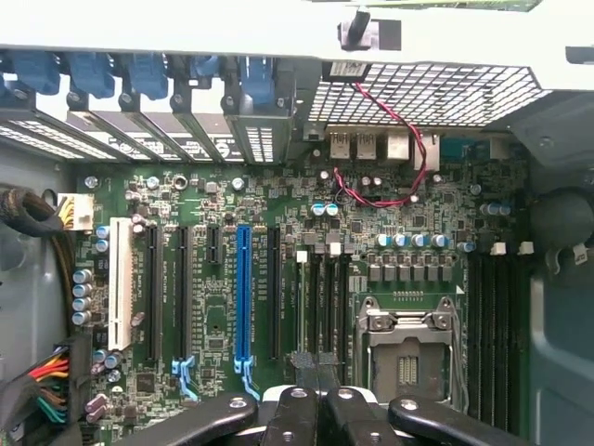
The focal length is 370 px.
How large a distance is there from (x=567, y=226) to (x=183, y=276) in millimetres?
255

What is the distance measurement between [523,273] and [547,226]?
0.127 ft

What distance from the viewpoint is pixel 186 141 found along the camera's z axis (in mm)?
204

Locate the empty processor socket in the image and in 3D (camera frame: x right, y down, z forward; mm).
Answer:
[407, 354], at (80, 91, 260)

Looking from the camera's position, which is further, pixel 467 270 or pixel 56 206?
pixel 467 270

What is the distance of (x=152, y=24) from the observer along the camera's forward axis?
0.106 metres

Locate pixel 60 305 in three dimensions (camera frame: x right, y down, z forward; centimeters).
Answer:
(-16.1, 5.3, 24.8)

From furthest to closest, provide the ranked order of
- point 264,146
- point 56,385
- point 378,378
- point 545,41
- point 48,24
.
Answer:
point 378,378 → point 56,385 → point 264,146 → point 545,41 → point 48,24

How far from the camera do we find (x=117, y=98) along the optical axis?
0.147 metres

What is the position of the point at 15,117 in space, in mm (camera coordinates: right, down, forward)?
(-119, -46, 153)

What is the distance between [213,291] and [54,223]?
106mm

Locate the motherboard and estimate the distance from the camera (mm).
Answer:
(389, 214), 265 mm

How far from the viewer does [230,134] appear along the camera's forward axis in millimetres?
185

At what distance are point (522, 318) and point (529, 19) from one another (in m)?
0.225

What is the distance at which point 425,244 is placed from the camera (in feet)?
0.867

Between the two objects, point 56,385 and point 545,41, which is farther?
point 56,385

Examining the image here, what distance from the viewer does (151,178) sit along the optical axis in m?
0.255

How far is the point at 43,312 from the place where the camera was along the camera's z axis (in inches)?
9.01

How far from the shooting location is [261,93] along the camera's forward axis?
142mm
